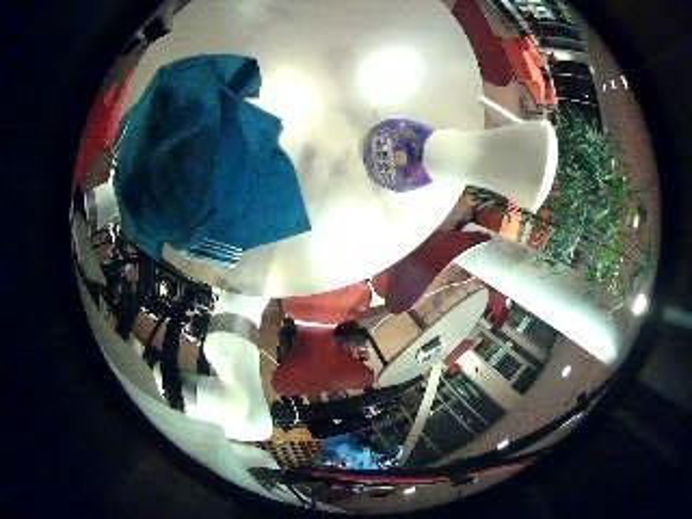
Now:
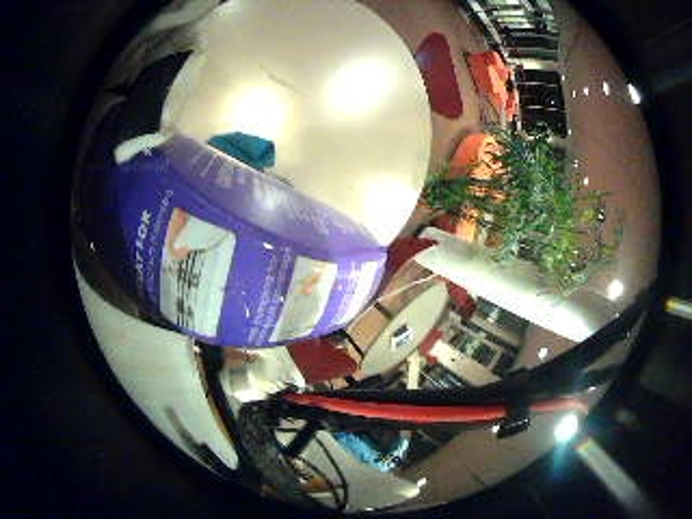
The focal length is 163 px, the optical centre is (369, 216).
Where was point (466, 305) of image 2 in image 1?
[498, 312]
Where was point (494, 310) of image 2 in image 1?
[525, 317]
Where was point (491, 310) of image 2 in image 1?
[523, 317]
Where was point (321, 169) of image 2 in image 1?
[328, 109]
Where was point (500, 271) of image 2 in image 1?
[547, 279]
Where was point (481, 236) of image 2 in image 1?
[524, 236]
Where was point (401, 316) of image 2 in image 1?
[434, 329]
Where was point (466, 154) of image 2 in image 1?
hidden
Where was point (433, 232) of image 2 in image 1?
[474, 229]
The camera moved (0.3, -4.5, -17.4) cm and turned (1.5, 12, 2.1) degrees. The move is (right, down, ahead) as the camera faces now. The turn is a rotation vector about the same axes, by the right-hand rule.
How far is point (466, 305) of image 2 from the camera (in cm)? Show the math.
In image 1: (498, 312)
Lens distortion: too large to triangulate
Depth ≈ 347.9 cm
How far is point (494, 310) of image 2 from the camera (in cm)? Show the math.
In image 1: (525, 317)
Lens distortion: too large to triangulate
Depth ≈ 363.4 cm
